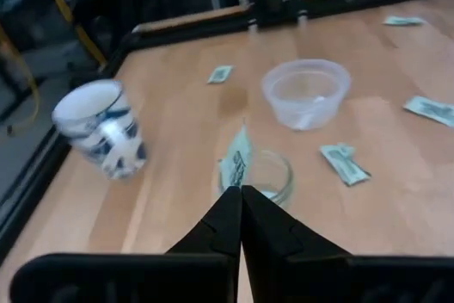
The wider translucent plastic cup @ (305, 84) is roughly 0.10 meters across.
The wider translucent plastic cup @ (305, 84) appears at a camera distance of 0.40 meters.
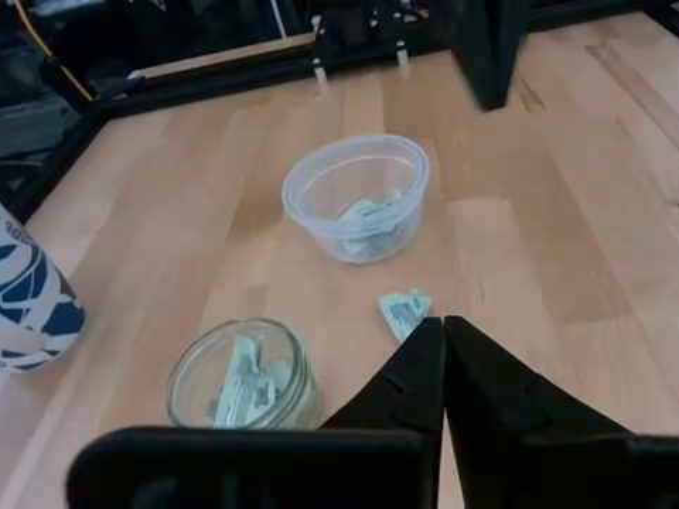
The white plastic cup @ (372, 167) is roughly 0.10 meters across.
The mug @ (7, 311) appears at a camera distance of 0.28 meters.
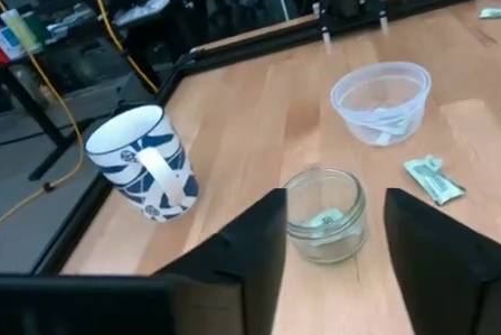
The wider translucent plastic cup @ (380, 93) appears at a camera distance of 0.43 meters.
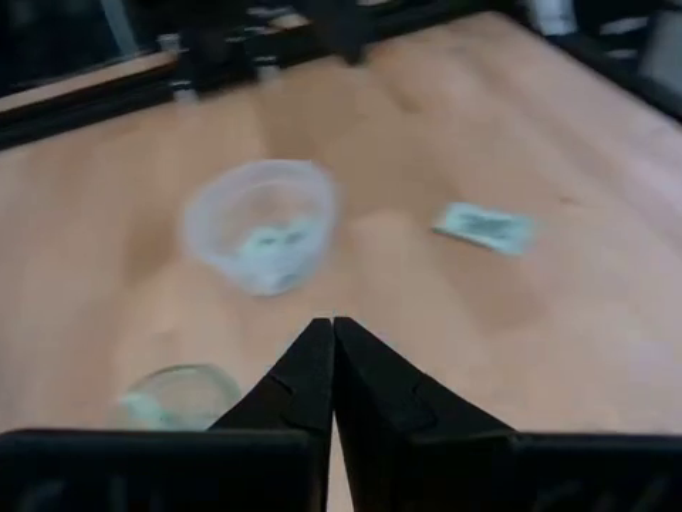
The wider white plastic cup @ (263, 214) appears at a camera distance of 0.37 meters.
